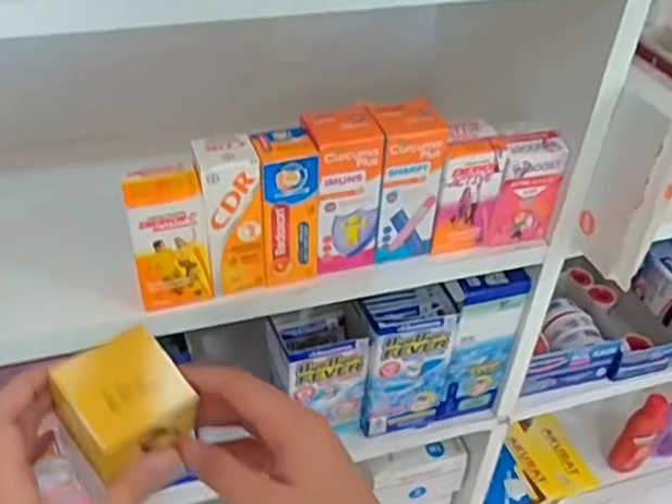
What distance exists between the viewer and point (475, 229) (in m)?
0.528

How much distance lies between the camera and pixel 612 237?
1.664ft

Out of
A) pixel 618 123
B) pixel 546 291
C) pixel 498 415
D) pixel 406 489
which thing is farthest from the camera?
pixel 406 489

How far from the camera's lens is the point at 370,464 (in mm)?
733

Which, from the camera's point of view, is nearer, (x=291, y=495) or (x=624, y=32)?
(x=291, y=495)

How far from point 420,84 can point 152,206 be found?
367 mm

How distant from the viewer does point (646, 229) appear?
48.0 centimetres

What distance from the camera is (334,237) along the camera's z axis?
489mm

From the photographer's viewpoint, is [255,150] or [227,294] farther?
[227,294]

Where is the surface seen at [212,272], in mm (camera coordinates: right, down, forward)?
(-85, 14, 470)

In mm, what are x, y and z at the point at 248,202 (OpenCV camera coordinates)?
(-57, -32, 446)

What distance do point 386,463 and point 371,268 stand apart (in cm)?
30.5

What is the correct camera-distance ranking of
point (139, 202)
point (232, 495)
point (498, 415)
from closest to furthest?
point (232, 495), point (139, 202), point (498, 415)

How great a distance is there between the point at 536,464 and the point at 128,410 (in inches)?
27.27

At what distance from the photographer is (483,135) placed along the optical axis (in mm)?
496

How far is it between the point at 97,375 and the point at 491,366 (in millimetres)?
423

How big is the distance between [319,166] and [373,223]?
69 millimetres

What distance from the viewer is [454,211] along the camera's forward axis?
1.664 ft

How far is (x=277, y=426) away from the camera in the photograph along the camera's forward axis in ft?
1.108

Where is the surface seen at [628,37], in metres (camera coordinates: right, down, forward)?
(0.188, -0.138, 0.445)

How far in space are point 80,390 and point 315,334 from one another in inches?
13.23

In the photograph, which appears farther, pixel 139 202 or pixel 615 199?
pixel 615 199

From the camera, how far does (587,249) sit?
1.749ft
